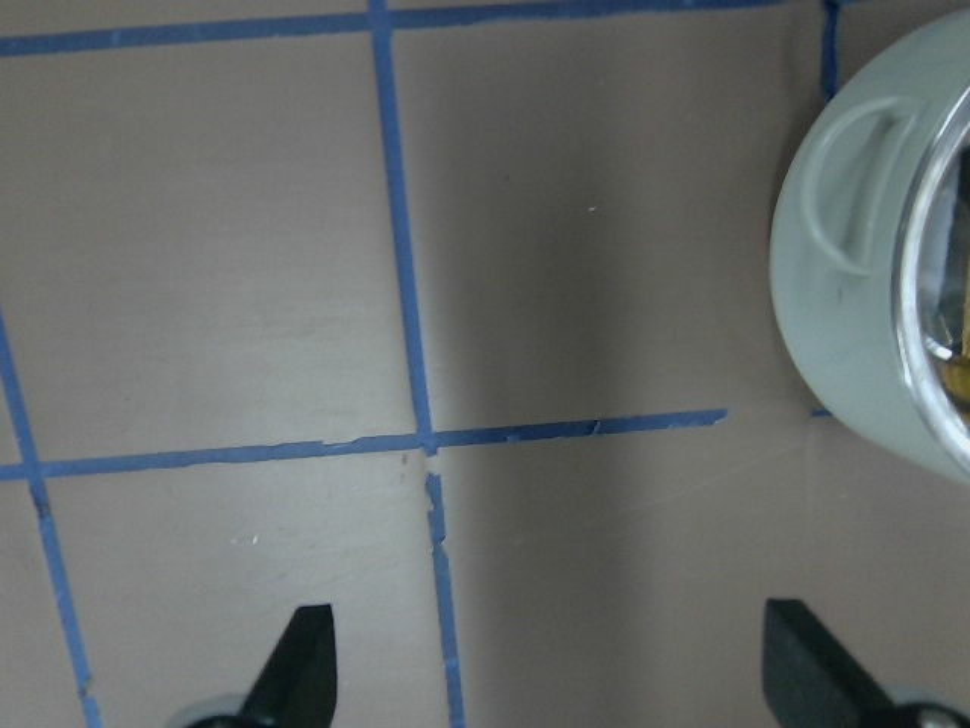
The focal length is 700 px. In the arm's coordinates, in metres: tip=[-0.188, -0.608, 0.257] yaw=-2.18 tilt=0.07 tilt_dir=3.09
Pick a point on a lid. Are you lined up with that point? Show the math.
Lid: pixel (944, 385)
Where the gripper would land: (495, 386)
Gap right in the picture: about 0.187 m
Gap up in the picture: about 0.020 m
Picture right, in the arm's axes = (cos(yaw), sin(yaw)) = (cos(-2.18), sin(-2.18)) = (-0.572, -0.820)
Picture up, in the arm's axes = (-sin(yaw), cos(yaw)) = (0.820, -0.572)
Move = gap right * picture right + gap up * picture up = 0.187 * (-0.572, -0.820) + 0.020 * (0.820, -0.572) = (-0.091, -0.165) m
Goal = tip + move = (-0.188, -0.608) + (-0.091, -0.165) = (-0.279, -0.773) m
Length of the move = sqrt((-0.091)^2 + (-0.165)^2) = 0.188 m
Lined up (within 0.02 m)? 0.188 >= 0.02, so no
